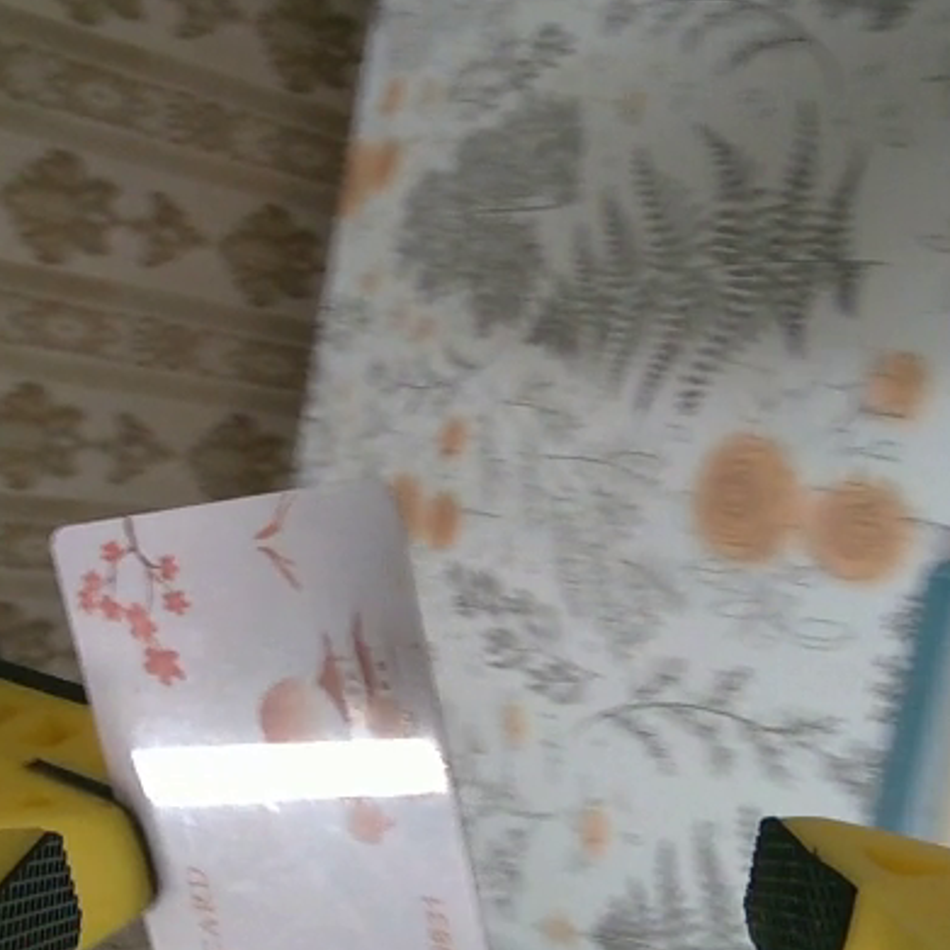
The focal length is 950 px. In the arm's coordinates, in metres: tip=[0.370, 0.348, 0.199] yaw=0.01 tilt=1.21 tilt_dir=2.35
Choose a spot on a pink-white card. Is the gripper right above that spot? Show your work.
Pink-white card: pixel (285, 822)
Where the gripper would land: right of the picture
Offset right in the picture ~ -0.030 m
Offset up in the picture ~ 0.004 m
Picture right, in the arm's axes = (cos(yaw), sin(yaw)) = (cos(0.01), sin(0.01)) = (1.000, 0.010)
Picture up, in the arm's axes = (-sin(yaw), cos(yaw)) = (-0.010, 1.000)
Move = offset right * picture right + offset up * picture up = -0.030 * (1.000, 0.010) + 0.004 * (-0.010, 1.000) = (-0.030, 0.004) m
Target = tip + move = (0.370, 0.348) + (-0.030, 0.004) = (0.340, 0.352) m
Length of the move = sqrt((-0.030)**2 + 0.004**2) = 0.030 m
Lined up (within 0.02 m)? 0.030 >= 0.02, so no
